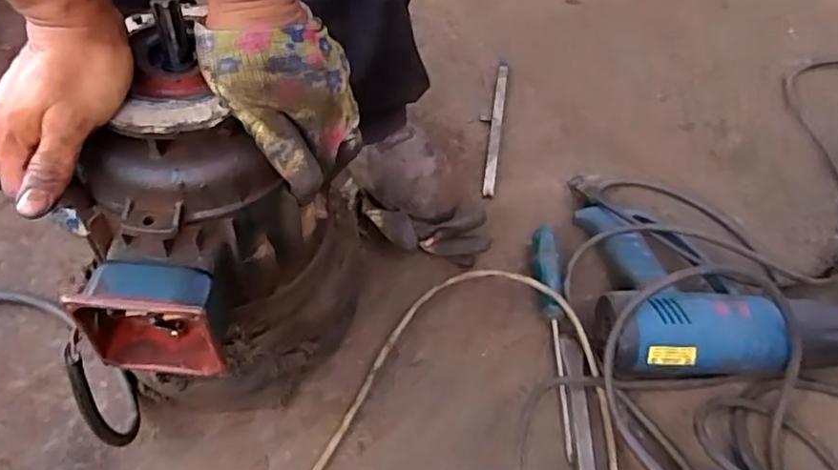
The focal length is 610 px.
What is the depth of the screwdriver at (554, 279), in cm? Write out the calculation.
Edges: (535, 230), (572, 456)
Actual size parallel to the image plane ≈ 22.6 cm
Apparent size = sqrt((572 - 535)^2 + (456 - 230)^2) = 229 px
Depth = focal length * actual size / apparent size = 610 * 22.6 / 229 = 60.2 cm
